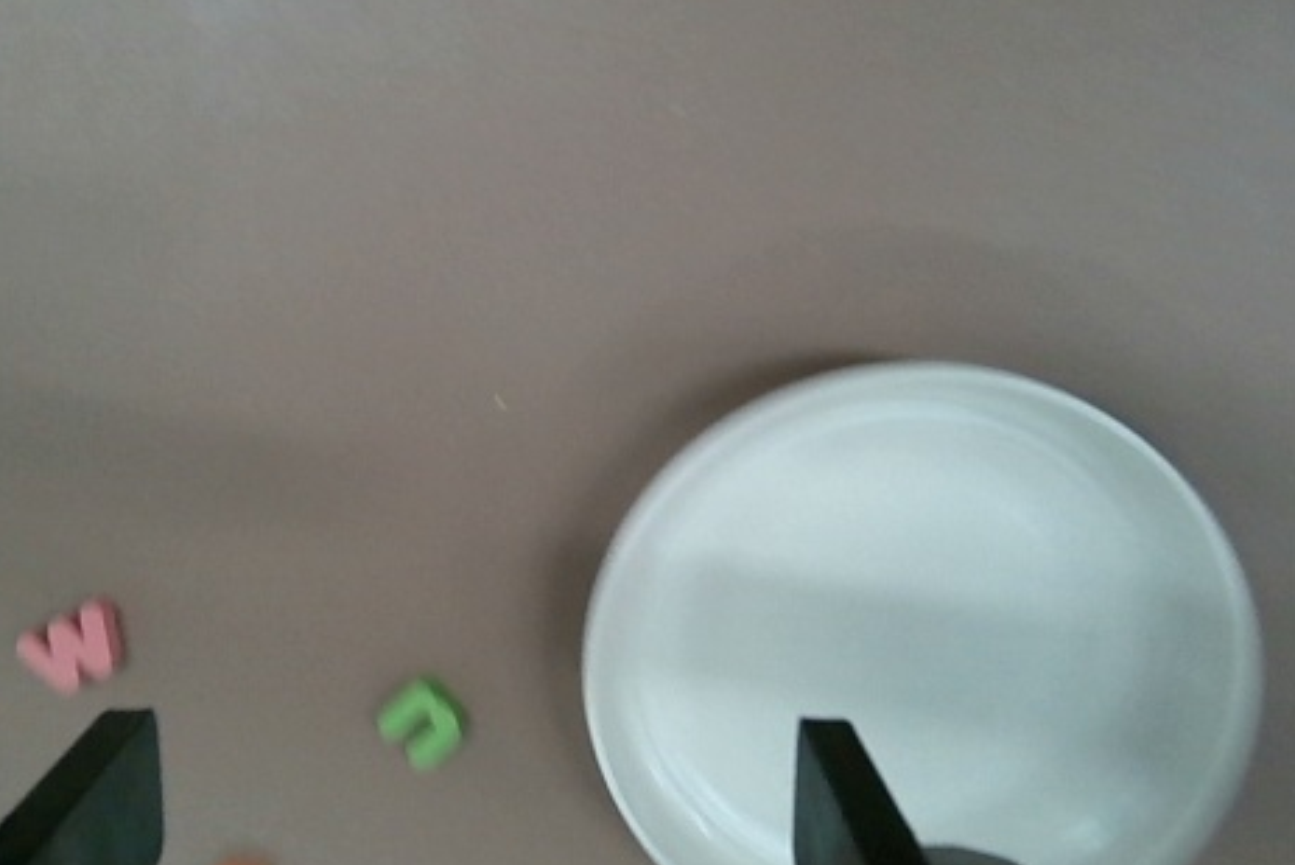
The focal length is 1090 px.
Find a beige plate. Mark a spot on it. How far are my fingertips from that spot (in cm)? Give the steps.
Where the fingertips would meet: at (486, 743), depth ≈ 16.4 cm
Beige plate: at (927, 636), depth ≈ 34.5 cm
Ahead = object depth − fingertip depth = 34.5 − 16.4 = 18.1 cm
Right of the fingertips ≈ 12.9 cm
Down from the fingertips ≈ 3.2 cm
Straight-line distance = √(ahead² + right² + down²) = √(18.1² + 12.9² + 3.2²) = 22.5 cm
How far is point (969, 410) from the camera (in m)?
0.324
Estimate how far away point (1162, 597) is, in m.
0.328
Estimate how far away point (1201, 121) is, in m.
0.315
